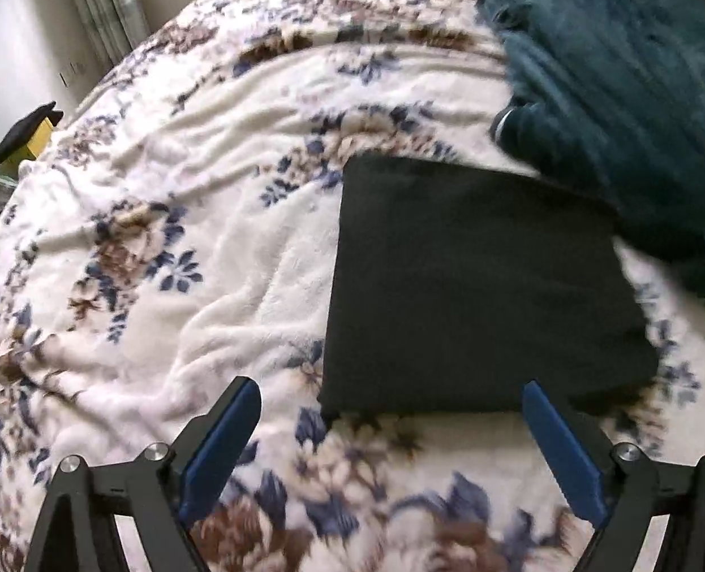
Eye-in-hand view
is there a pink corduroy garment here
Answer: Nope
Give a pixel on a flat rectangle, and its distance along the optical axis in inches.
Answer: x=478, y=287, 11.1 inches
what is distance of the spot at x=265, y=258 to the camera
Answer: About 13.2 inches
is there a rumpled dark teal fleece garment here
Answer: Yep
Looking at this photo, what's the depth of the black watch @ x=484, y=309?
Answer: I can't spot any black watch.
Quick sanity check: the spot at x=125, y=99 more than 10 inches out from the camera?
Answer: Yep
